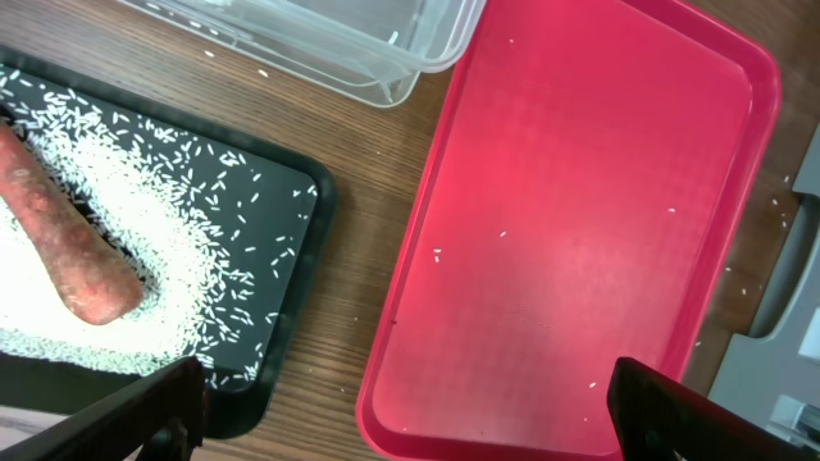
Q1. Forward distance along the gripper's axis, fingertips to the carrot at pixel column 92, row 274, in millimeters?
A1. 125 mm.

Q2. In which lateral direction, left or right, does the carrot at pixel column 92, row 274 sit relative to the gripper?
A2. Left.

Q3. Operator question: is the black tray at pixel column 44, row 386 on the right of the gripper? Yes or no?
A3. No.

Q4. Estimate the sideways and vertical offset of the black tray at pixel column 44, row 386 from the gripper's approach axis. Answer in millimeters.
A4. 223 mm to the left / 123 mm down.

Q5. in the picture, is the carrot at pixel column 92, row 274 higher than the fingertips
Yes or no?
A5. Yes.

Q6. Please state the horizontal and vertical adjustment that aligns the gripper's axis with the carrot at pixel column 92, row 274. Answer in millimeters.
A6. 178 mm to the left / 51 mm down.

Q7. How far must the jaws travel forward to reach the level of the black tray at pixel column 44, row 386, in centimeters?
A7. 11.3 cm.

